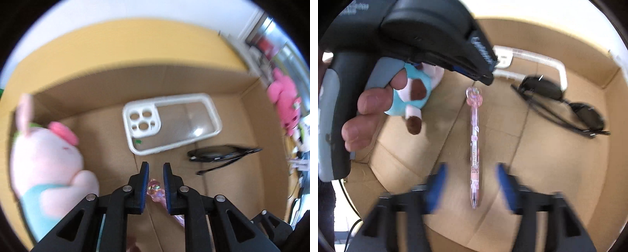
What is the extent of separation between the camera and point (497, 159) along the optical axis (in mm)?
137

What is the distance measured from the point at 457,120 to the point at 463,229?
15.0 centimetres

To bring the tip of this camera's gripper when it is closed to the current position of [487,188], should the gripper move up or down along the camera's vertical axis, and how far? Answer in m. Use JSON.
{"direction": "down", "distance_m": 0.027}

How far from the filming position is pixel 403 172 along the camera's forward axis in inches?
6.36

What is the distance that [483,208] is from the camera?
121 millimetres

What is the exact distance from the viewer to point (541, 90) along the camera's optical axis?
0.399ft

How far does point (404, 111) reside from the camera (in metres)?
0.145

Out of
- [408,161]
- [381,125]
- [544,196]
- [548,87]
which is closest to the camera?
[544,196]

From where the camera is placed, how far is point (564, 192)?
0.100m

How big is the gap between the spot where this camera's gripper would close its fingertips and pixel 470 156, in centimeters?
1.4

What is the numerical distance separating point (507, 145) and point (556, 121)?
0.257 ft

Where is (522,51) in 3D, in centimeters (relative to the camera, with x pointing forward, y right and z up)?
(17.2, 9.7, 15.7)

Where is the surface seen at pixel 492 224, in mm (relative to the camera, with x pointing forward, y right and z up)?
(111, 26, -110)

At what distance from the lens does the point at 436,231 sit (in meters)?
0.122

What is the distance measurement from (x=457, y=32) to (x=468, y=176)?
0.139 meters

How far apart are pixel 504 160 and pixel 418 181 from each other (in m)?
0.122

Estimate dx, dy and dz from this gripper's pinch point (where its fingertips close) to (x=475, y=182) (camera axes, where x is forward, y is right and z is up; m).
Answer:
(-0.002, 0.004, -0.019)

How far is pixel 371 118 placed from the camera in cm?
6.2

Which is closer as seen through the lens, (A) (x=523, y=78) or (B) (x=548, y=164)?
(B) (x=548, y=164)

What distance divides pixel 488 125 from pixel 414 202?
4.77 inches

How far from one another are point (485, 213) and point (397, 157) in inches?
6.39

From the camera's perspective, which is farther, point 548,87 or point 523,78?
point 523,78

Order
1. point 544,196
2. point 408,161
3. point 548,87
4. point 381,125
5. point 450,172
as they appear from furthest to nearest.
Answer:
point 381,125
point 408,161
point 450,172
point 548,87
point 544,196

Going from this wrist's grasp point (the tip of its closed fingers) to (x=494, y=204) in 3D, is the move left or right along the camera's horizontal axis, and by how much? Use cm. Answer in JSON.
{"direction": "right", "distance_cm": 2.6}

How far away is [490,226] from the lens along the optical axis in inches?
4.37

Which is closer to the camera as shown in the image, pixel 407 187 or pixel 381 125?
pixel 407 187

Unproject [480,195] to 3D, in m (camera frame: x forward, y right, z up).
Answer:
(0.127, 0.011, -0.073)
